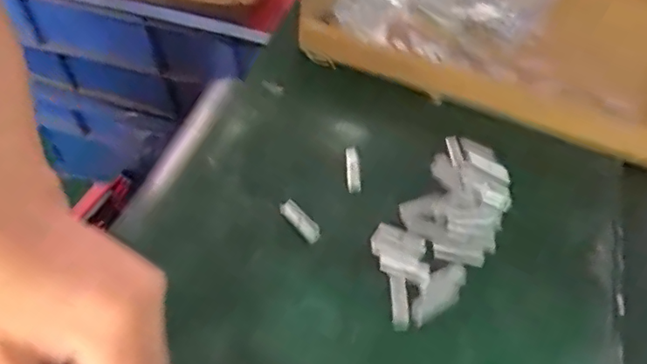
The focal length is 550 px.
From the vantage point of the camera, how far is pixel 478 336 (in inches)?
12.08

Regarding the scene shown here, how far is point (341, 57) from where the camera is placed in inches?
17.08

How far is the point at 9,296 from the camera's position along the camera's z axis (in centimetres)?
21.4

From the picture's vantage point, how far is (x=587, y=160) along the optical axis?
0.39m

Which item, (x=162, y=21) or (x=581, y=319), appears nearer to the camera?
(x=581, y=319)

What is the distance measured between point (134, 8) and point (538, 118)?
501 millimetres

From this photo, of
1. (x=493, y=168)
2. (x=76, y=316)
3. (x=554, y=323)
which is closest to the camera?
(x=76, y=316)

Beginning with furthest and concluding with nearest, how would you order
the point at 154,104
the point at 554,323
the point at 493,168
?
the point at 154,104, the point at 493,168, the point at 554,323

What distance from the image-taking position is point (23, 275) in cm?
21.6

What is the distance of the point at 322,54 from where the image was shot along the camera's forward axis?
440 mm

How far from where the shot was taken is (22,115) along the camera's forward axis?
0.996 feet

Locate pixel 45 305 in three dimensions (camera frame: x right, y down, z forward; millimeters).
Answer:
(-101, 45, 208)

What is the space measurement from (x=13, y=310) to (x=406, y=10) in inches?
15.15

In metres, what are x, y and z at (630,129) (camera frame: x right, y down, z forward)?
(0.216, -0.037, 0.378)

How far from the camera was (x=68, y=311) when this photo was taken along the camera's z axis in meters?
0.21

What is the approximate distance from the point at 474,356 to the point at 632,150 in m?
0.20

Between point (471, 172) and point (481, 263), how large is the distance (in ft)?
0.22

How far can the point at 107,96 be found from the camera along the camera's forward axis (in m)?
0.88

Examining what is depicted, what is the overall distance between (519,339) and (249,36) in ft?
1.54

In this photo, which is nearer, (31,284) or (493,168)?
(31,284)

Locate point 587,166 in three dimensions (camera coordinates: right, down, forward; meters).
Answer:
(0.187, -0.011, 0.383)

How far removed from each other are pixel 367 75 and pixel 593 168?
18.2 centimetres

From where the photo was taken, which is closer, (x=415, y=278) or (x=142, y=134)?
(x=415, y=278)
